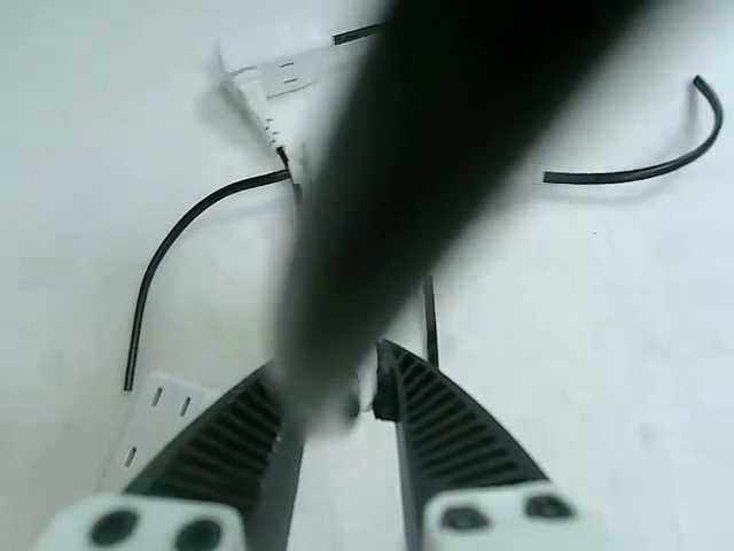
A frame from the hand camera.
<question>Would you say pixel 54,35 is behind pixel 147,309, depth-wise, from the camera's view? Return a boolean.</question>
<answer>True</answer>
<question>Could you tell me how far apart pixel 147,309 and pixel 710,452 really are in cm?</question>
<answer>23.4 centimetres</answer>
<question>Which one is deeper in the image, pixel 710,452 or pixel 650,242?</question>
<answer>Pixel 650,242</answer>
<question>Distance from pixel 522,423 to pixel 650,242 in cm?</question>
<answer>9.9 centimetres</answer>
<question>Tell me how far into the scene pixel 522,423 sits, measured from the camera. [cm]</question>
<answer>20.3 centimetres</answer>
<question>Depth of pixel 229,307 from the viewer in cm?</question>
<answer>22.3 centimetres</answer>
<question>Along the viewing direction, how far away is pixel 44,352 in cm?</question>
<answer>21.9 centimetres</answer>
